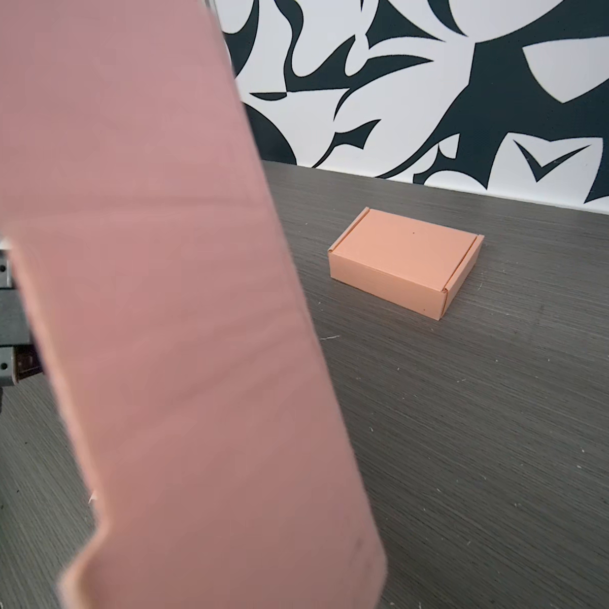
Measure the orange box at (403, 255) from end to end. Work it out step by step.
Physical size: about 15.6 cm
Opposite edges: (343, 232), (464, 279)
Size in the image = sqrt((464 - 343)^2 + (279 - 232)^2) = 130 px
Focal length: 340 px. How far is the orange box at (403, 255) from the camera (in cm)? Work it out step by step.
Distance from the camera = focal length * physical size / size in the image = 340 * 15.6 / 130 = 40.8 cm
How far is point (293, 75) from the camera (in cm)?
65.2
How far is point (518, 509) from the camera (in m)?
0.258
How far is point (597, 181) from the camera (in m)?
0.456
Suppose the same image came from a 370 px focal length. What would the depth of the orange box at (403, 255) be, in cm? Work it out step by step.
Distance from the camera = focal length * physical size / size in the image = 370 * 15.6 / 130 = 44.4 cm
